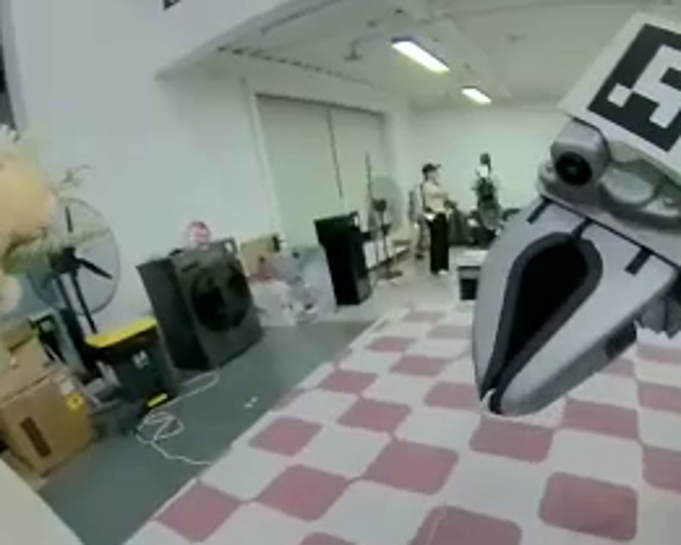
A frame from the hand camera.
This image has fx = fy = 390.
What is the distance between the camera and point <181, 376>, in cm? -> Somewhere near 278.8 cm.
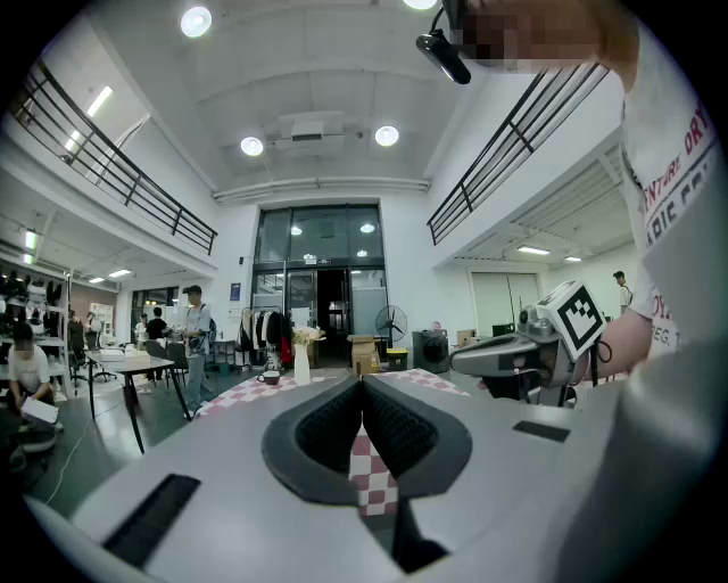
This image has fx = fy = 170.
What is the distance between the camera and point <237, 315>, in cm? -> Somewhere near 344.0 cm.
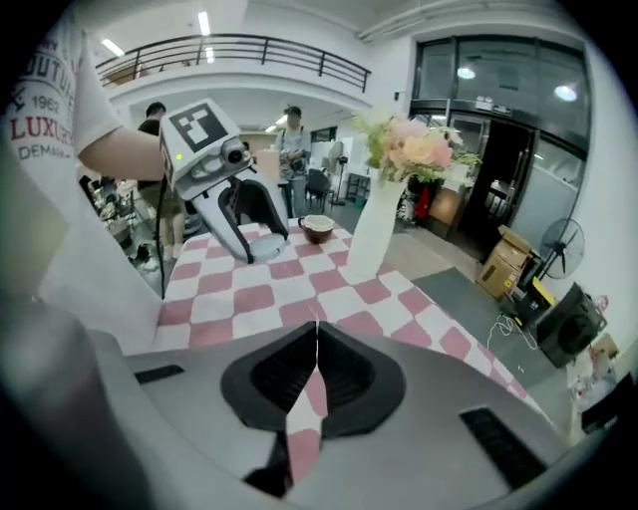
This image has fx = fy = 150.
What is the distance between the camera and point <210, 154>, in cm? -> Somewhere near 13.2 cm.
